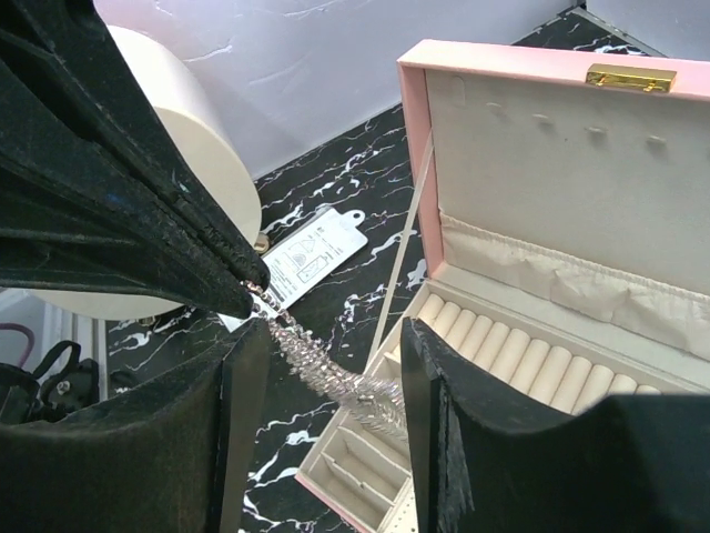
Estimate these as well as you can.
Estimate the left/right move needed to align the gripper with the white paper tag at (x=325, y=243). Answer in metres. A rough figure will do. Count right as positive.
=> -0.02
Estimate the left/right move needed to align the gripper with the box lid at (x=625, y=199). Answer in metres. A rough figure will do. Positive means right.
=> 0.15
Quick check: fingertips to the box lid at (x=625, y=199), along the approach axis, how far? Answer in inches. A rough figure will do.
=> 4
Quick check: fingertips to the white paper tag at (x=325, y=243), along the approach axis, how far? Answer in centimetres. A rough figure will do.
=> 28
